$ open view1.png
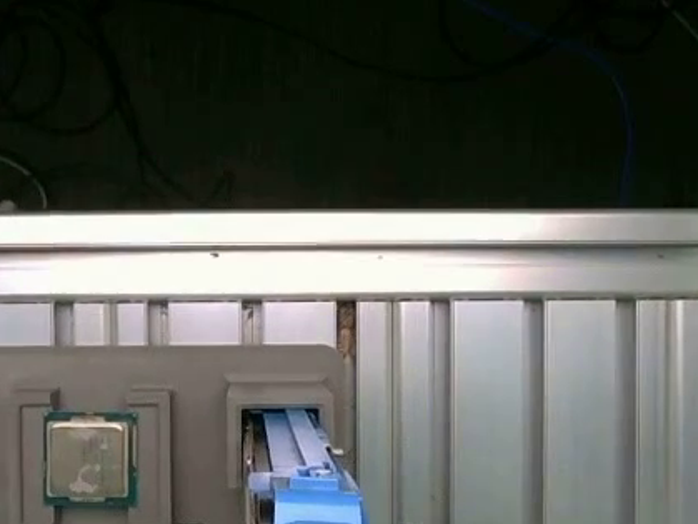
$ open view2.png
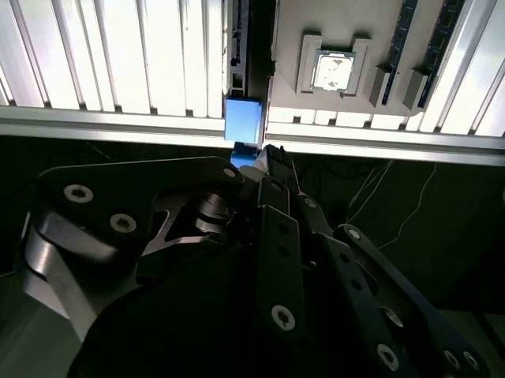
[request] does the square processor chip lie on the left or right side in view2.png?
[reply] right
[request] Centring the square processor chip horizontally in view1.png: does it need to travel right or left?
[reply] right
